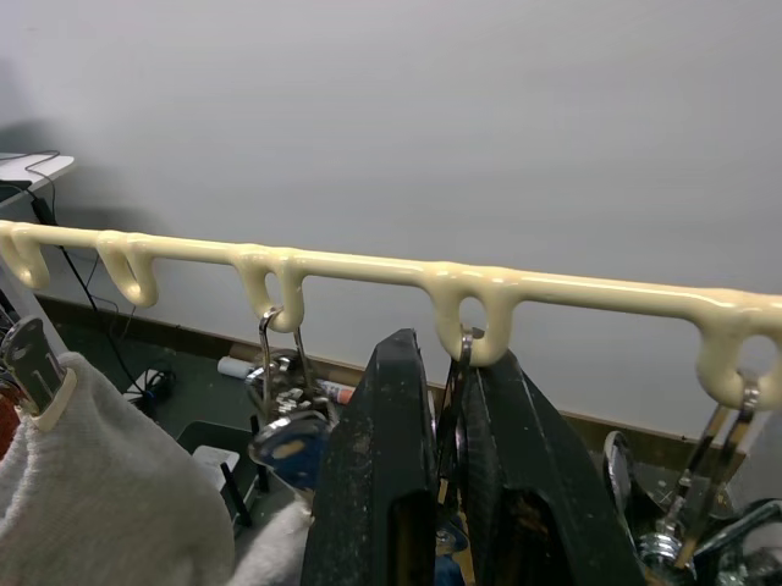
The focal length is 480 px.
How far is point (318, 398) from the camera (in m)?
0.105
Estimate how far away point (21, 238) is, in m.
0.130
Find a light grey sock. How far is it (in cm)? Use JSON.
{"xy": [106, 503], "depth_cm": 17.3}
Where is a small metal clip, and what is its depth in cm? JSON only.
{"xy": [28, 359], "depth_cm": 14.3}
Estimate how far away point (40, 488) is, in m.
0.150
